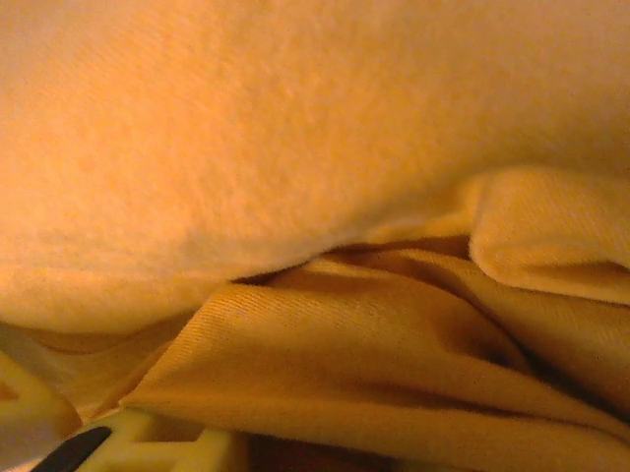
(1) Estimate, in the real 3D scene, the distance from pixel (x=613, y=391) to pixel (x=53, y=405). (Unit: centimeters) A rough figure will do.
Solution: around 10 centimeters
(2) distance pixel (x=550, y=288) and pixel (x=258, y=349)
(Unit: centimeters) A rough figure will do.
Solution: around 5 centimeters
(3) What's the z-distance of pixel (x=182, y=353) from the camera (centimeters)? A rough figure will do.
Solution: around 7 centimeters
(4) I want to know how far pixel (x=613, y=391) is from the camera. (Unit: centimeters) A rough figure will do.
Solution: around 6 centimeters
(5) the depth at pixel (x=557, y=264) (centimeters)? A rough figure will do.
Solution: around 6 centimeters
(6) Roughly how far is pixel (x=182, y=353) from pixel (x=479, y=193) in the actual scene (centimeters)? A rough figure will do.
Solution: around 6 centimeters
